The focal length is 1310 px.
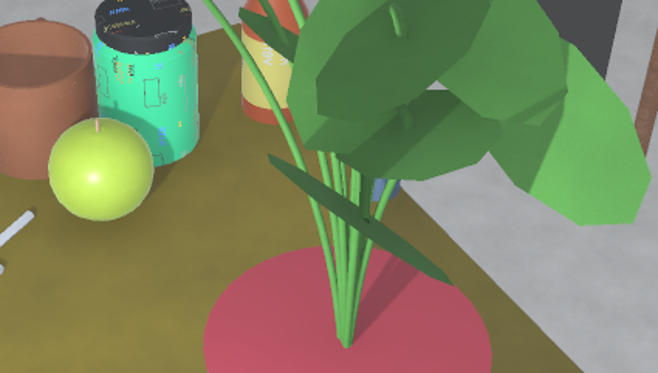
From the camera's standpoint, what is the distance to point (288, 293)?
0.698 m

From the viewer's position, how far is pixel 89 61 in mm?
941

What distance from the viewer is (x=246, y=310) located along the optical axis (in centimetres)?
68.7

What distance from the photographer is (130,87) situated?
92.8cm

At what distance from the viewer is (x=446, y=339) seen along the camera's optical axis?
677 millimetres

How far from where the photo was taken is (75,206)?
35.49 inches

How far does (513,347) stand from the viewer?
85.8 centimetres

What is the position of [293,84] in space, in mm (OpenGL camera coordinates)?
(-13, 37, -475)

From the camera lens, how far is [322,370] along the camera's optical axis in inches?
25.86

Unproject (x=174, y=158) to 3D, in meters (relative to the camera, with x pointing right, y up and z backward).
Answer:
(-0.116, 0.021, -0.978)

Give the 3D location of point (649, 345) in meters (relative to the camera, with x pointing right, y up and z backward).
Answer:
(0.447, -0.223, -1.866)

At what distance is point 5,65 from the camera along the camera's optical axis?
3.248 ft
